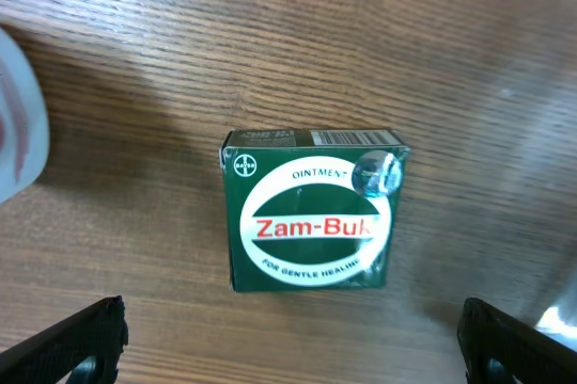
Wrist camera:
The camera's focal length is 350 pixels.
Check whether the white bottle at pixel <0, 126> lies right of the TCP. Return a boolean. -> false
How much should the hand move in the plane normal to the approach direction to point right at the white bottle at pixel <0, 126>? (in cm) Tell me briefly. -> You'd move 9.6 cm left and 4.2 cm up.
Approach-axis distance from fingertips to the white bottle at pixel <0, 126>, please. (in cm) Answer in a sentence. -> The fingertips would draw even with the white bottle at pixel <0, 126> after a forward move of 4.0 cm.
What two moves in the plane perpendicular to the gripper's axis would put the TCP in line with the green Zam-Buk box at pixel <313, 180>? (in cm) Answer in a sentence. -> It's 0.7 cm right and 2.2 cm up in the gripper's frame.
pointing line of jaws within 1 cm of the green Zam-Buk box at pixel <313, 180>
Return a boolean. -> false
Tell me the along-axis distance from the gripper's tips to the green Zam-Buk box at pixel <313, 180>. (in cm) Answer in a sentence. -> The fingertips would draw even with the green Zam-Buk box at pixel <313, 180> after a forward move of 4.1 cm.
